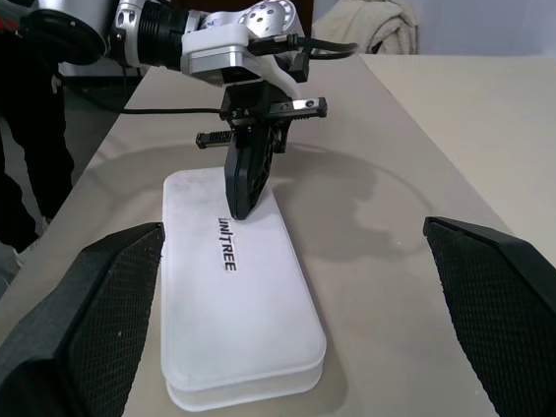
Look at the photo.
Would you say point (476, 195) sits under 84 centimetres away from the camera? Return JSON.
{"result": true}
